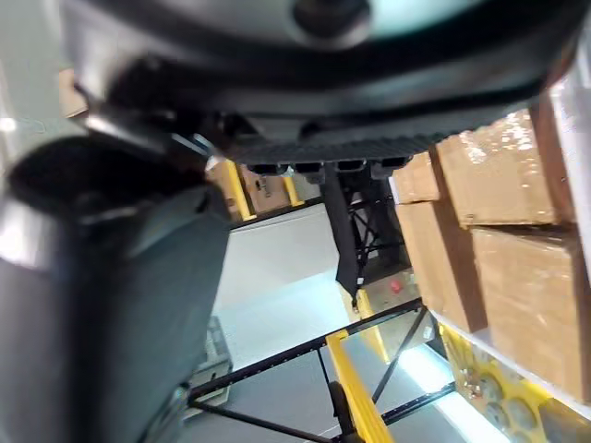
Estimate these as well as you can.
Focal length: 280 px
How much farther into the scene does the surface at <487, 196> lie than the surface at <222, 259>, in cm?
29.3
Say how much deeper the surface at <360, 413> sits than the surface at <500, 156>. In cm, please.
39.0
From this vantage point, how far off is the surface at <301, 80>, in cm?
5.1
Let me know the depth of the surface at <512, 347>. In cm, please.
40.4
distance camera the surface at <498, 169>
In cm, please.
34.2
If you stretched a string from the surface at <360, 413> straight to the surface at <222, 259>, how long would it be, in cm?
81.8
